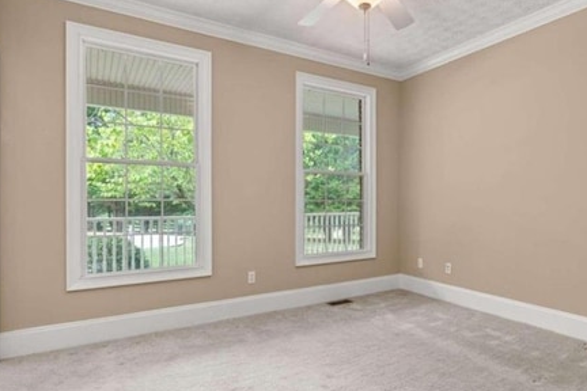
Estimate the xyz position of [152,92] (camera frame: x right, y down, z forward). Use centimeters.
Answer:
(-119, -87, 374)

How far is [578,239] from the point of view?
309 centimetres

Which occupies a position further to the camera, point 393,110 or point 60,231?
point 393,110

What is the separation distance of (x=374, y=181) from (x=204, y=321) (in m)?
2.50

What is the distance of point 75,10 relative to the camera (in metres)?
3.45

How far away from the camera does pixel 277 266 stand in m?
4.21

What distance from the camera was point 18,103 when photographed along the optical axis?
10.7 ft

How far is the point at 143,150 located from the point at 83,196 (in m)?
0.61

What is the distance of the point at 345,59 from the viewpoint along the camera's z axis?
15.1 feet

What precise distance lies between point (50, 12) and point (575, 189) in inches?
171

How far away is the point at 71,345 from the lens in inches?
129

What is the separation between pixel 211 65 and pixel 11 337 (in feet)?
8.81

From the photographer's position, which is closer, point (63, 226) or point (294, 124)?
point (63, 226)

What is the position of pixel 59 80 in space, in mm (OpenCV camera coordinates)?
(-1750, -857, 3372)

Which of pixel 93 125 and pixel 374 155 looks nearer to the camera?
pixel 93 125

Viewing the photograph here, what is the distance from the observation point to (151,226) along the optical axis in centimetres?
372

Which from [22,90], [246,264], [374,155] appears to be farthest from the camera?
[374,155]

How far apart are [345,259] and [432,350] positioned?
185 cm

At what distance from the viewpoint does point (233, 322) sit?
12.4ft

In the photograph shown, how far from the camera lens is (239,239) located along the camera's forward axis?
4033 mm

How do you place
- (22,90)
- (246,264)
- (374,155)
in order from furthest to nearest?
(374,155)
(246,264)
(22,90)

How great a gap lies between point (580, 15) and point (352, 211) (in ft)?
9.51

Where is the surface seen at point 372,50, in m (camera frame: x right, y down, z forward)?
(0.88, -1.56, 4.41)
